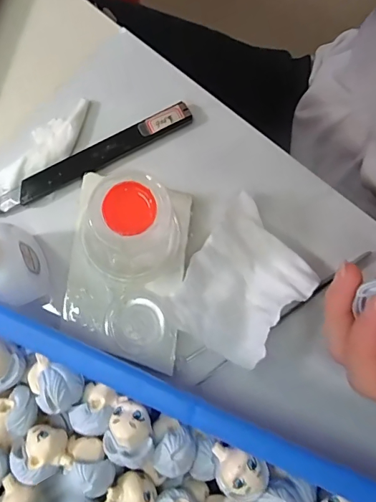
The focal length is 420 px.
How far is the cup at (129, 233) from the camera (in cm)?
22.7
